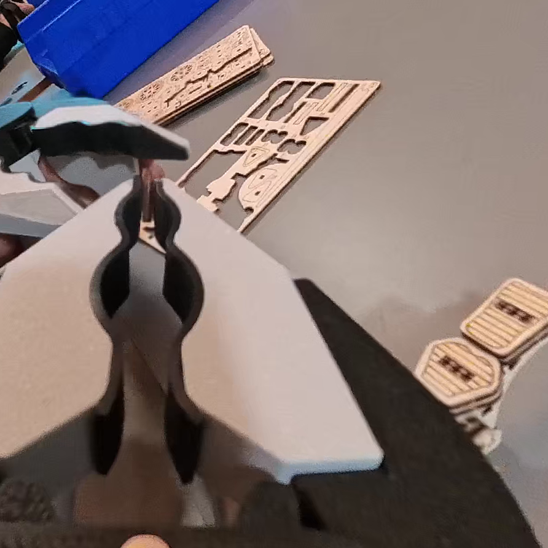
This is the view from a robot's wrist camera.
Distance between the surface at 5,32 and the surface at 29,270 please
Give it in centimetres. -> 113.8
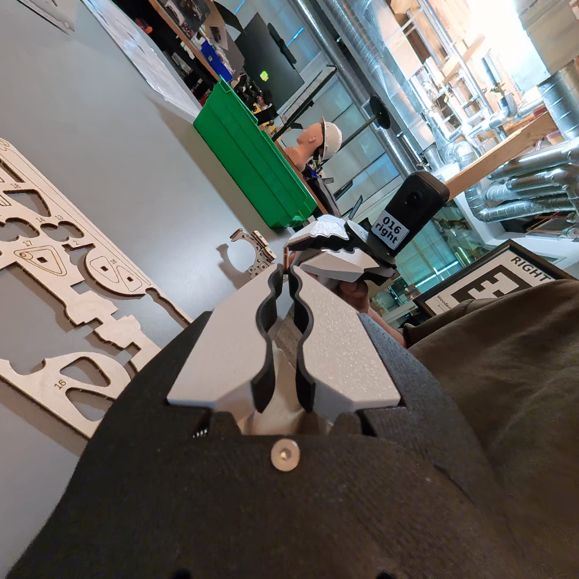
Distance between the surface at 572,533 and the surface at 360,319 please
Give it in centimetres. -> 20.1
